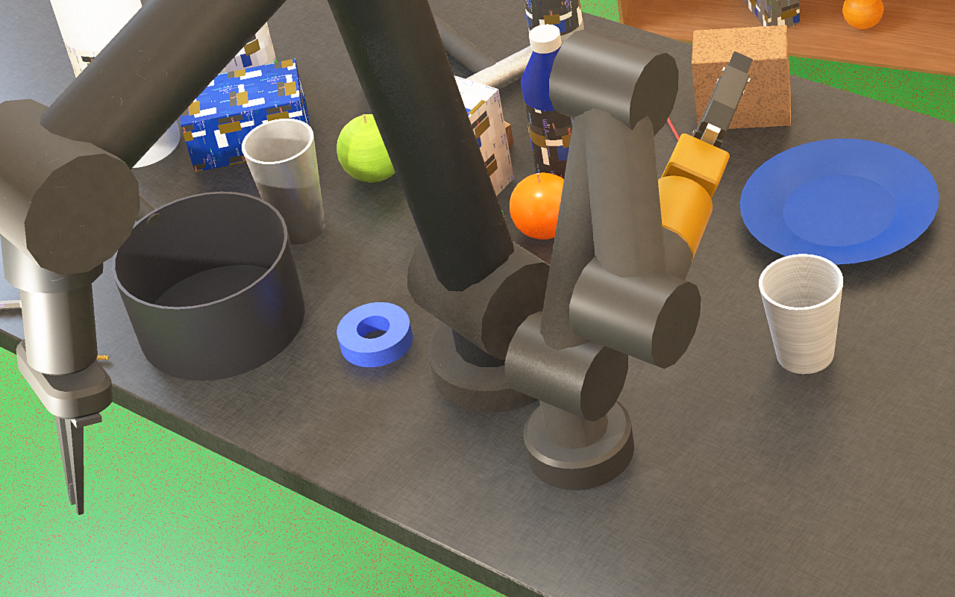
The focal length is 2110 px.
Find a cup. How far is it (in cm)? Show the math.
Pixel: (287, 174)
Edges: (257, 185), (318, 177)
Apparent span = sqrt((318 - 257)**2 + (185 - 177)**2) = 62 px
Real span ~ 6.1 cm
Distance = focal length * real span / apparent span = 2110 * 6.1 / 62 = 207.6 cm
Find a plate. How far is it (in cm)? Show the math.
Pixel: (839, 200)
Edges: (740, 201), (938, 201)
Apparent span = 938 - 740 = 198 px
Real span ~ 18.9 cm
Distance = focal length * real span / apparent span = 2110 * 18.9 / 198 = 201.4 cm
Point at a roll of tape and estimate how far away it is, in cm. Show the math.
Pixel: (377, 346)
Edges: (340, 343), (410, 325)
Apparent span = sqrt((410 - 340)**2 + (343 - 325)**2) = 72 px
Real span ~ 6.9 cm
Distance = focal length * real span / apparent span = 2110 * 6.9 / 72 = 202.2 cm
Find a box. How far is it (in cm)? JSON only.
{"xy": [764, 72], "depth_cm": 212.6}
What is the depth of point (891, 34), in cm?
368.8
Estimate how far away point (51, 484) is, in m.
3.172
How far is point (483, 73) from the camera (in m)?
2.270
